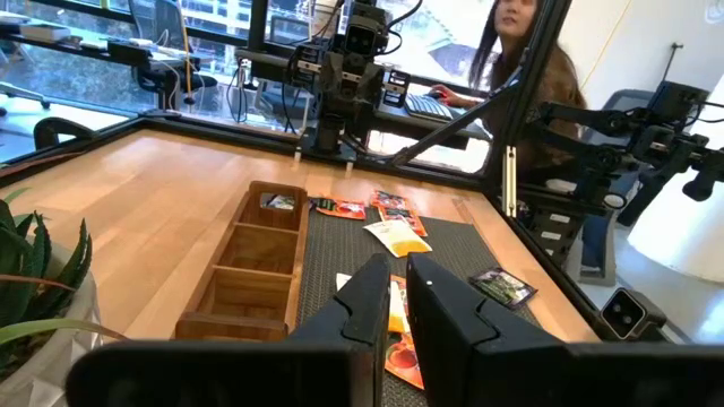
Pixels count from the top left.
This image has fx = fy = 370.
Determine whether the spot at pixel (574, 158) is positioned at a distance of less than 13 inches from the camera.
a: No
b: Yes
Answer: a
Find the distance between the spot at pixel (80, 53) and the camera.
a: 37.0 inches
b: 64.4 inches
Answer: b
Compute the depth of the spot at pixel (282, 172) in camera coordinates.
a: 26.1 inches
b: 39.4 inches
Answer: a
